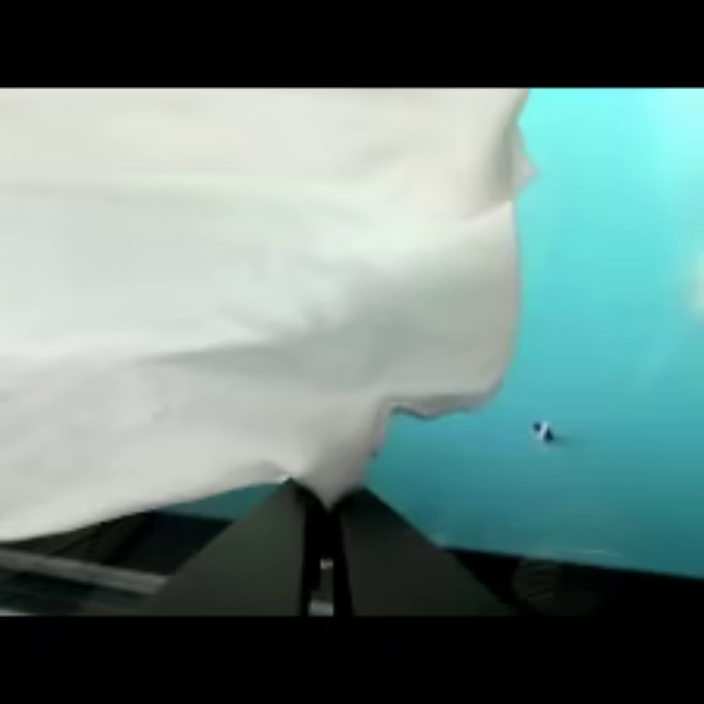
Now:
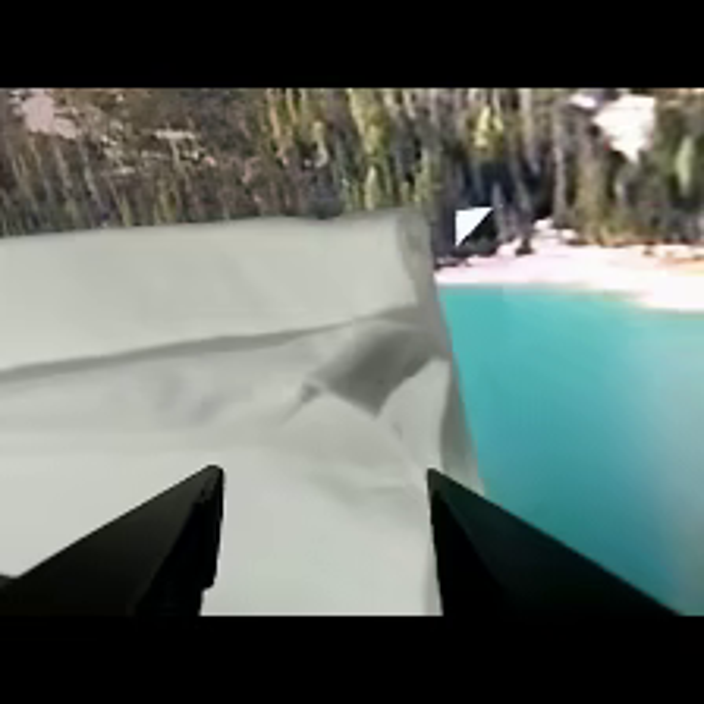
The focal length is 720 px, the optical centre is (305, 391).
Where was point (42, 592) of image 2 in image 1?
on the gripper
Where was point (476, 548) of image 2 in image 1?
on the gripper
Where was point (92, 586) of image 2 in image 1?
on the gripper
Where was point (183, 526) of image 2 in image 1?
on the gripper
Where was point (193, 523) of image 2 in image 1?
on the gripper
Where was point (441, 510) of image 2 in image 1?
on the gripper
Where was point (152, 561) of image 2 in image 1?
on the gripper
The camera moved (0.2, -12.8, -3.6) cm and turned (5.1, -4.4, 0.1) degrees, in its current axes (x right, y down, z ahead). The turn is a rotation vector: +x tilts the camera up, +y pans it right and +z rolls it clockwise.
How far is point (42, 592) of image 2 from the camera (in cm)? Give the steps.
In image 1: it moves with the camera, so can't triangulate
Depth ≈ 12.8 cm
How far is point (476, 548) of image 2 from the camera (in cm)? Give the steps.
In image 1: it moves with the camera, so can't triangulate
Depth ≈ 16.1 cm
